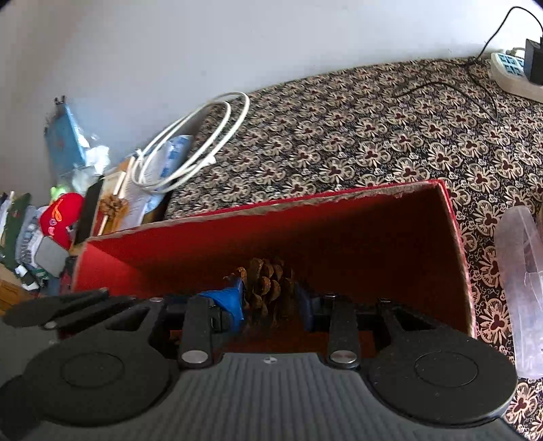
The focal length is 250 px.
A string stretched from point (235, 129) to point (267, 430) would measure 0.390 meters.
A string stretched from point (247, 198) to point (397, 358) would measure 0.282 meters.
A string stretched from point (381, 28) to point (332, 202) would measure 0.405 meters.
